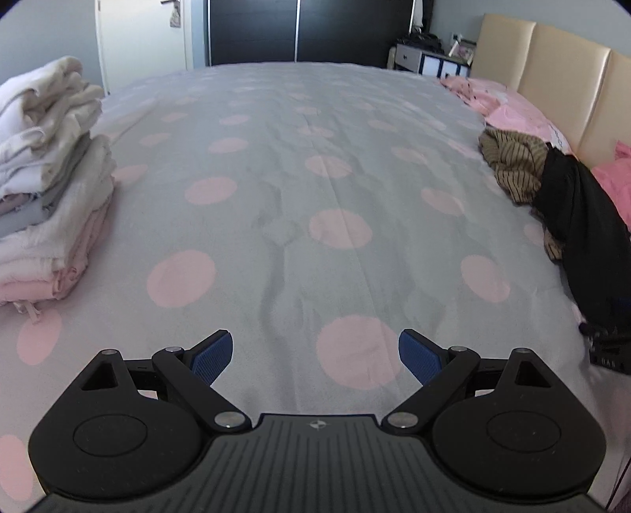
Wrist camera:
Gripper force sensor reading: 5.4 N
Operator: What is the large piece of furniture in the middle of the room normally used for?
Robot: Sleeping or resting
Operator: Is the surface at x=149, y=66 farther from the camera than the brown striped garment at x=512, y=161? (Y/N)
Robot: Y.
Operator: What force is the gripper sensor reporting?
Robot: 5.4 N
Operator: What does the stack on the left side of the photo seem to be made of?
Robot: It seems to be made of soft folded fabric.
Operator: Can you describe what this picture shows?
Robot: A robot gripper faces a bed with a grey, pink-dotted cover, with a folded stack of cloth on the left, loose clothes on the right, and a white door and dark wardrobe in the background.
